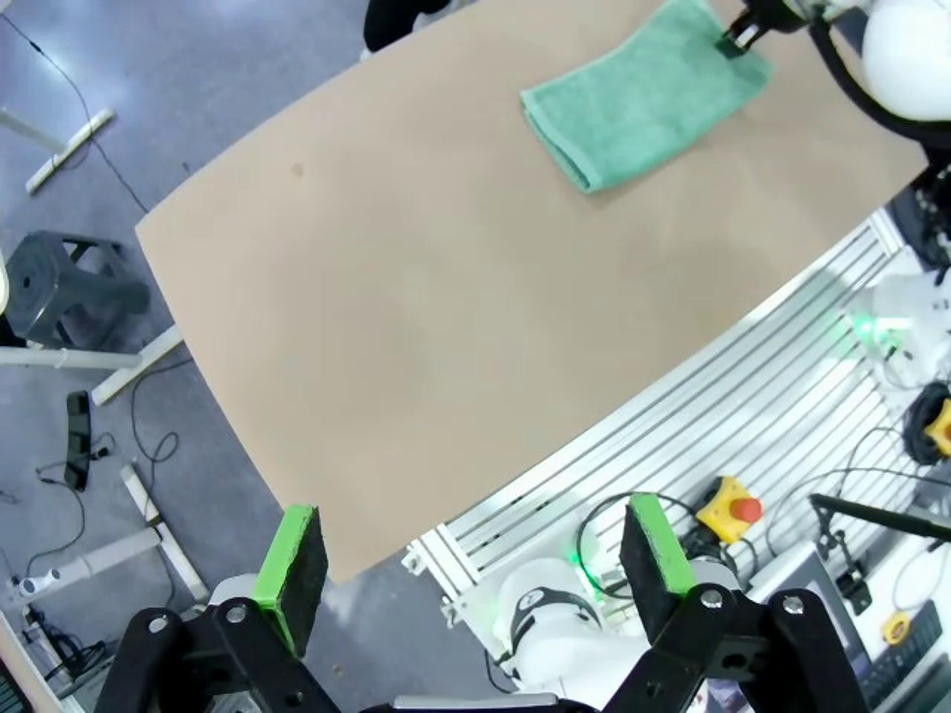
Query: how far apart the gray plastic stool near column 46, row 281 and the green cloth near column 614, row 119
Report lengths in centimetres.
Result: 147.9
